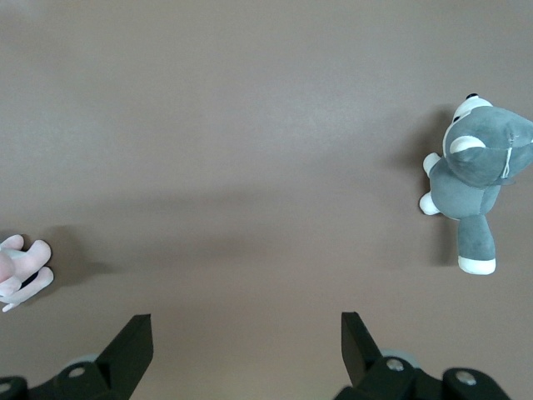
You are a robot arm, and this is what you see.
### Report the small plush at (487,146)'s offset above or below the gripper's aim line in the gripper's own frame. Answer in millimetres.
102 mm up

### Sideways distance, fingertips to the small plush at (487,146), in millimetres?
309 mm right

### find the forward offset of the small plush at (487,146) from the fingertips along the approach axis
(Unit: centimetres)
around 27.8 cm

